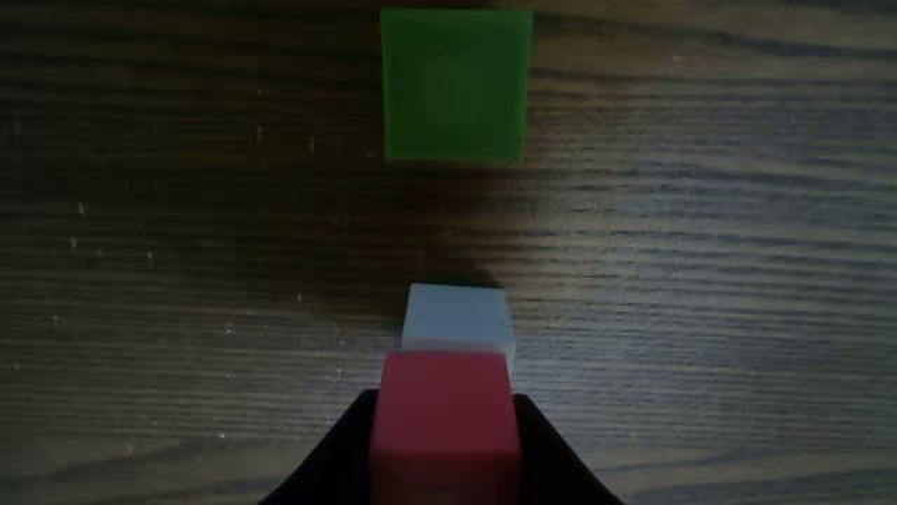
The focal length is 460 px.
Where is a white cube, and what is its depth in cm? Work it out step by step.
Pixel: (456, 316)
Edges: (405, 313), (513, 333)
Span in pixels = √((513 - 405)² + (333 - 313)²) = 110 px
True span ≈ 2.6 cm
Distance = focal length · true span / span in pixels = 460 · 2.6 / 110 = 10.9 cm
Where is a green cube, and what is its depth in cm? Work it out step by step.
Pixel: (456, 84)
Edges: (383, 84), (526, 87)
Span in pixels = √((526 - 383)² + (87 - 84)²) = 143 px
True span ≈ 2.6 cm
Distance = focal length · true span / span in pixels = 460 · 2.6 / 143 = 8.4 cm
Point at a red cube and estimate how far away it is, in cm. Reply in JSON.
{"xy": [444, 438], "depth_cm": 7.6}
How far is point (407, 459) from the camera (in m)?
0.07
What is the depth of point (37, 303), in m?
0.13
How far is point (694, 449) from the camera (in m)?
0.14
